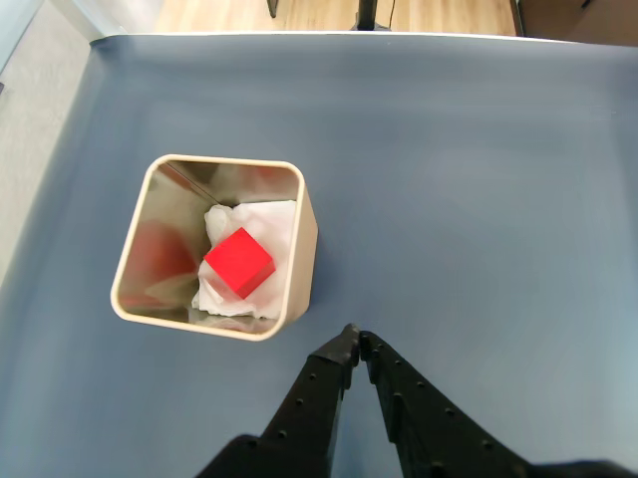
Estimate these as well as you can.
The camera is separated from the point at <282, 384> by 22.1 cm.
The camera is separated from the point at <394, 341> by 22.4 cm.
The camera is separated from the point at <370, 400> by 21.2 cm.
